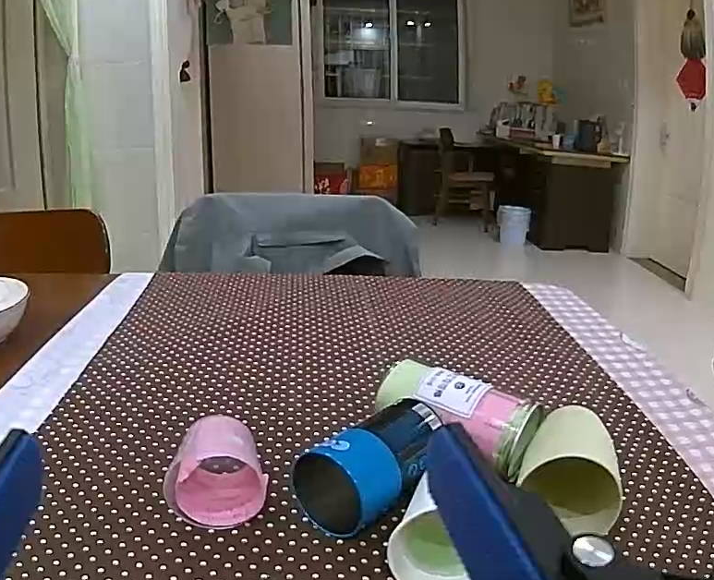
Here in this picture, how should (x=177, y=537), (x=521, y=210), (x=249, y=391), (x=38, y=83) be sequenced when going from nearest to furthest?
(x=177, y=537) → (x=249, y=391) → (x=38, y=83) → (x=521, y=210)

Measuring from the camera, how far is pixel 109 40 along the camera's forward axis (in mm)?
2157

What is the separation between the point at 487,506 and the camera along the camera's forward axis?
3.68 inches

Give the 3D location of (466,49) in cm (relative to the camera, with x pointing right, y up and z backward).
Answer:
(111.7, 222.1, -497.3)

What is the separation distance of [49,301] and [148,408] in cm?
36.9

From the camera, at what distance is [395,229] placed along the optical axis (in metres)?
1.16

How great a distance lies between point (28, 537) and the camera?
1.066 ft

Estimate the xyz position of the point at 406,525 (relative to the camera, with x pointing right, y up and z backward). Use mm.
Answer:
(37, -148, -341)

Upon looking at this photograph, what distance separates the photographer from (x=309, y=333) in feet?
2.34

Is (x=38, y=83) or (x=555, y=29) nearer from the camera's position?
(x=38, y=83)

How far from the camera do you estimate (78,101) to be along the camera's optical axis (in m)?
2.13

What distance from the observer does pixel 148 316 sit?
0.73 metres

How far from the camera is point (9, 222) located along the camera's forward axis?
39.31 inches

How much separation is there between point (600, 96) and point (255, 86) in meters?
2.77

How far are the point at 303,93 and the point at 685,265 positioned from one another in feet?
9.76

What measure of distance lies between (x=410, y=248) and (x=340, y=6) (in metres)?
4.41

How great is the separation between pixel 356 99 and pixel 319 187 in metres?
0.94

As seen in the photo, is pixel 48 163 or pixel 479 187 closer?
pixel 48 163

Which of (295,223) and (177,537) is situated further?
(295,223)

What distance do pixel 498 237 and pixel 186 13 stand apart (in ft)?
8.87

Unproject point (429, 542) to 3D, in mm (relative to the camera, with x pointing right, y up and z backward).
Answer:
(55, -167, -354)

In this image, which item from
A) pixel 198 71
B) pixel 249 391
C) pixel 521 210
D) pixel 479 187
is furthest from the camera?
pixel 479 187

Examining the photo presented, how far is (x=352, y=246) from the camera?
3.783 feet
